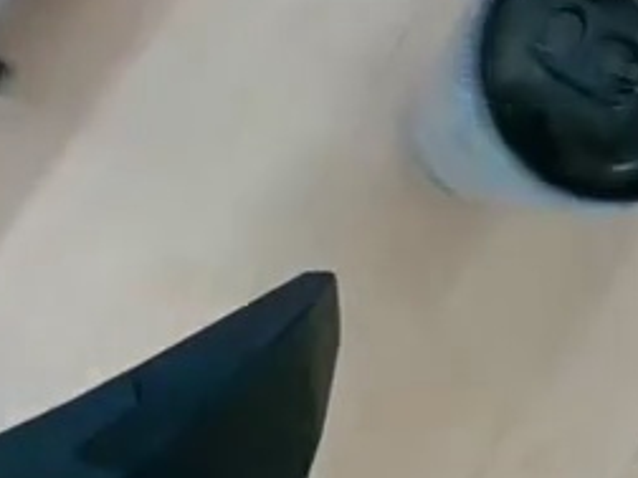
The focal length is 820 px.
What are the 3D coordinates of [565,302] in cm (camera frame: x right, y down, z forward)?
(9.3, 2.5, 30.2)

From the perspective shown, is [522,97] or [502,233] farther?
[502,233]

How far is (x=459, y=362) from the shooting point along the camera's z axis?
0.997ft

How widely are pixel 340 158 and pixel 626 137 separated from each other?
0.161 m

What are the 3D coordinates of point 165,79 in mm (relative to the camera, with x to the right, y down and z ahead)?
(-52, -56, 299)

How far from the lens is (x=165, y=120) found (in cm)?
30.0

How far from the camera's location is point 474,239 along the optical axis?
301mm

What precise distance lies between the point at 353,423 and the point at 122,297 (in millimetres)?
91

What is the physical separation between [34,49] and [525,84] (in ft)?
0.672

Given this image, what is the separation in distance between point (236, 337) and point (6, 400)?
9.52 inches

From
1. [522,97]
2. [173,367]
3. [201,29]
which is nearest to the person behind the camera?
[173,367]

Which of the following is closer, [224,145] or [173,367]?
[173,367]

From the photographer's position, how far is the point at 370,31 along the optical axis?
29.7 cm

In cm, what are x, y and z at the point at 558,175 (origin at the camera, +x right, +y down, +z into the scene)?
(4.5, -1.2, 14.9)

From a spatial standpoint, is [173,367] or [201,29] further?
[201,29]

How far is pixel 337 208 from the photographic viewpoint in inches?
11.86

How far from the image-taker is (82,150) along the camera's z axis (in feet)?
0.989

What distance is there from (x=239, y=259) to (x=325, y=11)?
0.307ft

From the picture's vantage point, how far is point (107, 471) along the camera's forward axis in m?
0.065

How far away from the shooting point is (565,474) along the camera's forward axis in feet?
1.004

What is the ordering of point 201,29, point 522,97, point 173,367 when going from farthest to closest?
point 201,29 > point 522,97 > point 173,367

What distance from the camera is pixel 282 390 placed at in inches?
3.58

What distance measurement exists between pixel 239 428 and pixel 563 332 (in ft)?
0.797
